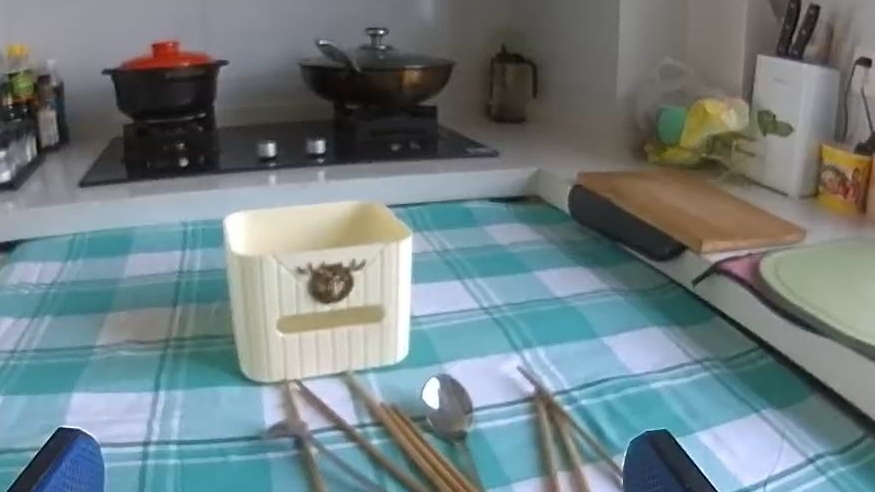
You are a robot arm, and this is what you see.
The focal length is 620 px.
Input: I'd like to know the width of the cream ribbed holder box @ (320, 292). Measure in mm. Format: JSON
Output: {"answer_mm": 159}
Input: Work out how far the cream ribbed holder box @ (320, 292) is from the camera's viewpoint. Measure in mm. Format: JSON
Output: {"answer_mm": 526}
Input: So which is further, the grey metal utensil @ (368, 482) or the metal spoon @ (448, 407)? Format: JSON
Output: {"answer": "metal spoon"}
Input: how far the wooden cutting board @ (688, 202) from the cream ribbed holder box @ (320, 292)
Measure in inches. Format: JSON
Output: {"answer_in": 22.9}
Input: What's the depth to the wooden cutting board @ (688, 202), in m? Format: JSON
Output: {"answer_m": 0.795}
